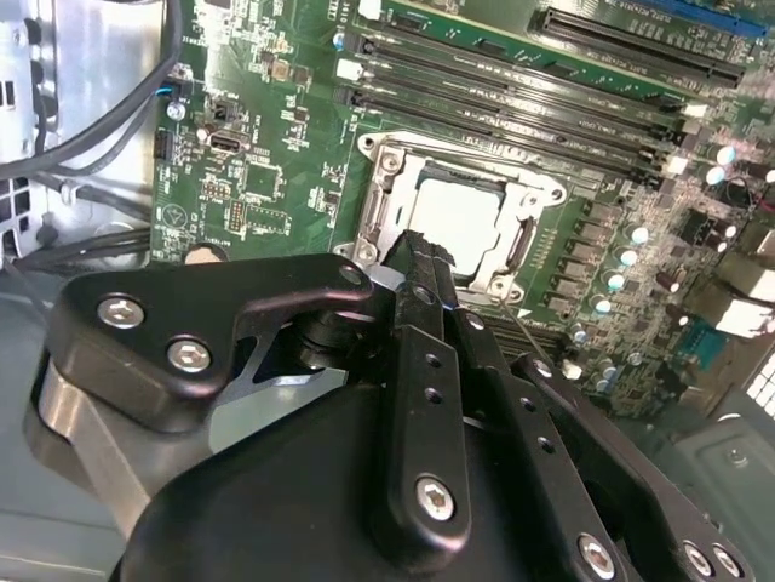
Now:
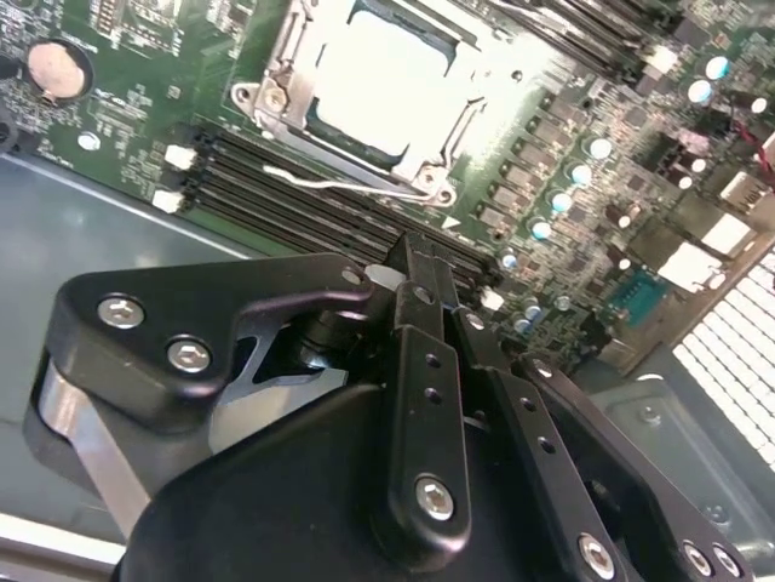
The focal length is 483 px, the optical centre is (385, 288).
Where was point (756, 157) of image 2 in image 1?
out of view
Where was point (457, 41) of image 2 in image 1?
[504, 183]
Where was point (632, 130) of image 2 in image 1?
[664, 212]
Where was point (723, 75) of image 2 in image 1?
[732, 159]
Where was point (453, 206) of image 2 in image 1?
[523, 300]
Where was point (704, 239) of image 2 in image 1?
[750, 293]
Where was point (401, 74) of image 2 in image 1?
[464, 216]
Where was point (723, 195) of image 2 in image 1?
[759, 252]
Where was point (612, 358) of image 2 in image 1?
[691, 402]
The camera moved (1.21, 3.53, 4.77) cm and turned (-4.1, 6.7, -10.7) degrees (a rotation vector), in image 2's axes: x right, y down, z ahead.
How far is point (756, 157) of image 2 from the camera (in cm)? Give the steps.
Match in image 1: out of view, so can't triangulate
Depth by eye ≈ 19.2 cm
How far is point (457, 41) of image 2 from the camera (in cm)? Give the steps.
Match in image 1: (504, 183)
Lens distortion: small
Without the rotation = (504, 183) rotated by (4.1, -6.7, 10.7) degrees = (468, 168)
Parallax in y = 168 - 41 = 127 px
Pixels from centre = 168 - 288 = -120 px
Depth = (focal length × move down - pixels from centre × move ahead) / parallax = (483 × 3.53 - (-120) × 4.77) / 127 = (1704.99 - (-572.4)) / 127 = 2277.39 / 127 = 17.9 cm
